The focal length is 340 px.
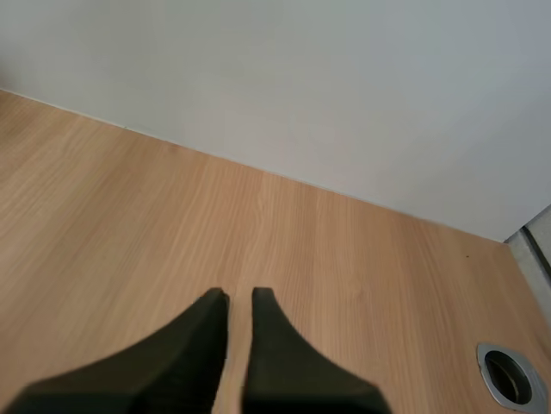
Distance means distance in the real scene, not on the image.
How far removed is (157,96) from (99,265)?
0.731 ft

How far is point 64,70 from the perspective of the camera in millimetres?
410

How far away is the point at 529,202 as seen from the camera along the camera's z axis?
47.5cm

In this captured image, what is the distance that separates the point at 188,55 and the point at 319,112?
0.550 feet

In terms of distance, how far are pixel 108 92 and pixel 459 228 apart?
0.546 m

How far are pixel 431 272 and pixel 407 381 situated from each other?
16.3cm

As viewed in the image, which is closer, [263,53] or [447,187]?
[263,53]

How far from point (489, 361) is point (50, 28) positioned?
2.067 ft

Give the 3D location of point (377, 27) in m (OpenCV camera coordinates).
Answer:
(0.102, -0.186, 0.337)

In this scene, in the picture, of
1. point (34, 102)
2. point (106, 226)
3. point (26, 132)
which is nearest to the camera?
point (106, 226)

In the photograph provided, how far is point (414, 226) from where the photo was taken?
0.504 meters

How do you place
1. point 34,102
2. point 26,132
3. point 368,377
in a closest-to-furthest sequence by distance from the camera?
point 368,377
point 26,132
point 34,102

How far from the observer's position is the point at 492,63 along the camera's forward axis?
1.145 ft

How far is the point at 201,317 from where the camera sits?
8.7 cm

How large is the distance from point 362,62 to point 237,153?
0.202 metres

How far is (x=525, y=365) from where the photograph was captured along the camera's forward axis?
387mm

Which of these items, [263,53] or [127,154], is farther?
[127,154]

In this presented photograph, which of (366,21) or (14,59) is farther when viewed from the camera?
(14,59)

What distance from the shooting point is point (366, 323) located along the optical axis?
366 millimetres

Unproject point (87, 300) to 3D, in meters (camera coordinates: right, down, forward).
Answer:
(-0.170, 0.081, 0.296)

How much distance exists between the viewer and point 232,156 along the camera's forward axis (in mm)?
476

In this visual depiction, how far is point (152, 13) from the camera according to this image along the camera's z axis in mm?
352

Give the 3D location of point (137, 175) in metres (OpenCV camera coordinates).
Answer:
(-0.173, -0.043, 0.411)
